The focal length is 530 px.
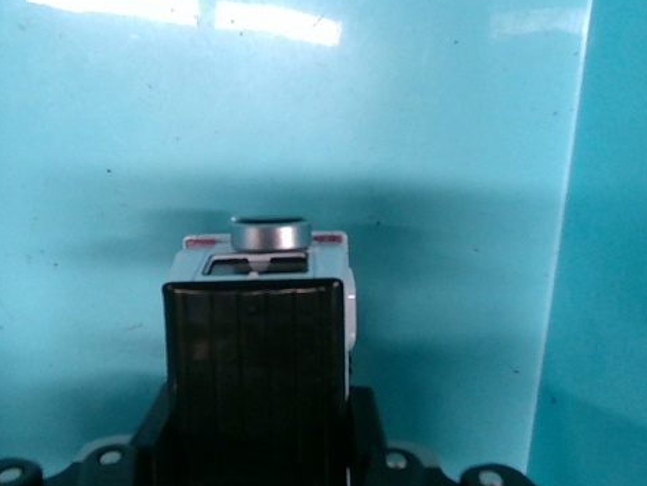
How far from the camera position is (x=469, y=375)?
0.655 ft

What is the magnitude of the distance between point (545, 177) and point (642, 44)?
1.93 inches

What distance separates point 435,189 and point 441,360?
0.208 ft

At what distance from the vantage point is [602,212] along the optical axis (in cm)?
17.3

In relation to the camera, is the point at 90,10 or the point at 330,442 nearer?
the point at 330,442

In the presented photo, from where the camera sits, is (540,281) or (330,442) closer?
(330,442)

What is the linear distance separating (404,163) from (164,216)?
8.3 centimetres

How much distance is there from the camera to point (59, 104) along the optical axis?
0.165m

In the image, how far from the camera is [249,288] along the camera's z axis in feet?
0.391

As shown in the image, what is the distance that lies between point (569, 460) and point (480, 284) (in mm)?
69

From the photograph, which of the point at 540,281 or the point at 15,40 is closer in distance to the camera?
the point at 15,40

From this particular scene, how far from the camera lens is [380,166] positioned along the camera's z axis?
0.179 m

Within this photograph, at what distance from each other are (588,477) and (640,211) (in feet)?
0.297

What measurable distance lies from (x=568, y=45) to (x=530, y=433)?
0.468ft

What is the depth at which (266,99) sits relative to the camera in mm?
170

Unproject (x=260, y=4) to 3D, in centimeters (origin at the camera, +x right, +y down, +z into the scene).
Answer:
(-2.0, -7.5, 16.4)

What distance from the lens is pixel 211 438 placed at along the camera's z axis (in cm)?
12.5

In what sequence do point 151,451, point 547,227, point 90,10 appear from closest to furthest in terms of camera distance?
point 151,451 < point 90,10 < point 547,227

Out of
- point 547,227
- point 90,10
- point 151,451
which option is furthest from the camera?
point 547,227

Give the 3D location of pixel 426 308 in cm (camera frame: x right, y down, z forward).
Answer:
(3.7, 2.3, 19.2)

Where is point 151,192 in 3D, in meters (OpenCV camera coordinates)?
(-0.057, -0.017, 0.174)

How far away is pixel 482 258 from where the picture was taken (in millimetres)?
190

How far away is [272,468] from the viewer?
0.127 metres
